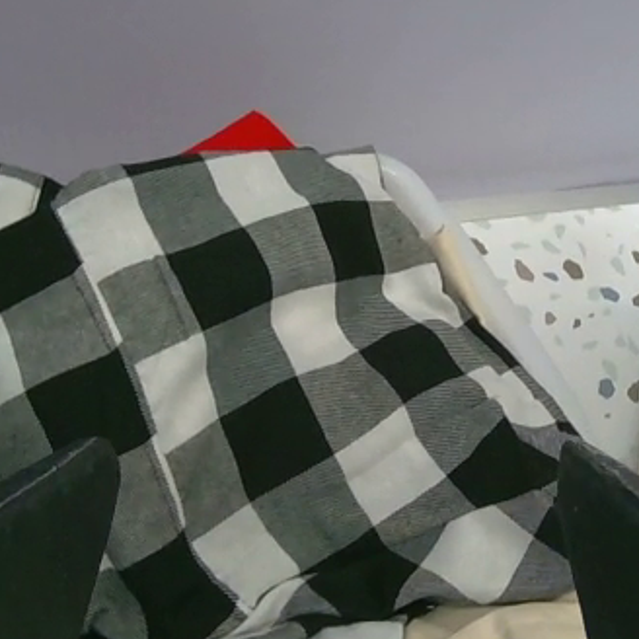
How far ahead along the tool axis is the checked cloth at pixel <339, 452> from the TCP?
A) 10 cm
B) 5 cm
C) 2 cm
D) 20 cm
-> A)
